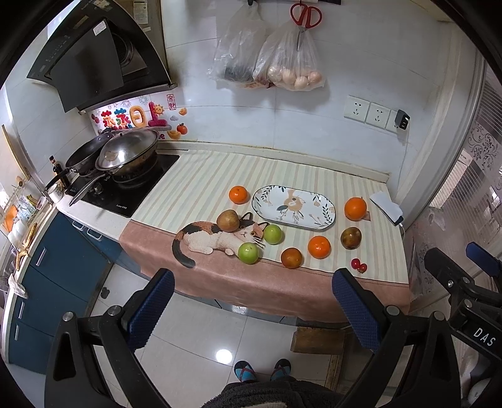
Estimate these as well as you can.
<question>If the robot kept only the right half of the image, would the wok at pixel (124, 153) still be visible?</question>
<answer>No.</answer>
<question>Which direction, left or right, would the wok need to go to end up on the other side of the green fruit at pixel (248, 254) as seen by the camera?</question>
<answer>Right.</answer>
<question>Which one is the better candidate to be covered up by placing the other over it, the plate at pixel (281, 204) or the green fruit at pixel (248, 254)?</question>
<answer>The green fruit.</answer>
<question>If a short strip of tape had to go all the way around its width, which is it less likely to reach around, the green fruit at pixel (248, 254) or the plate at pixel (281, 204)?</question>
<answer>The plate.</answer>
